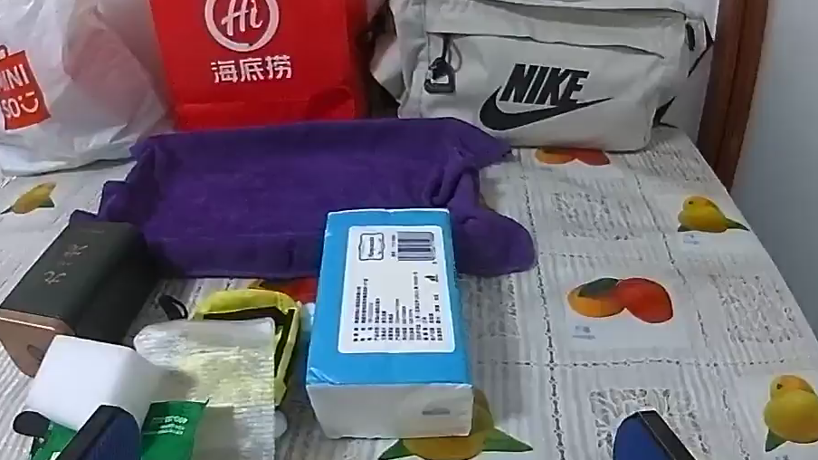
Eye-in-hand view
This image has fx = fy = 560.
Question: Looking at the picture, what's the actual width of the blue tissue pack located at (390, 316)?
[a] 4.2 centimeters [b] 12.3 centimeters [c] 6.0 centimeters [d] 8.6 centimeters
Answer: [d]

Question: Quick one: depth of the white sponge block located at (91, 384)?
[a] 52.3 centimeters [b] 103.3 centimeters [c] 26.5 centimeters [d] 204.0 centimeters
Answer: [c]

Question: what depth is the purple towel located at (295, 194) at
[a] 143.1 centimeters [b] 32.4 centimeters [c] 87.2 centimeters [d] 53.2 centimeters
Answer: [d]

Question: Tell me how far into the scene the dark tin box located at (78, 289) sits, measured from the camera.
[a] 63.5 centimeters [b] 34.7 centimeters [c] 18.9 centimeters
Answer: [b]

Question: If I'm looking through this camera, how far away is the blue tissue pack located at (390, 316)?
[a] 66.3 centimeters [b] 31.8 centimeters
Answer: [b]

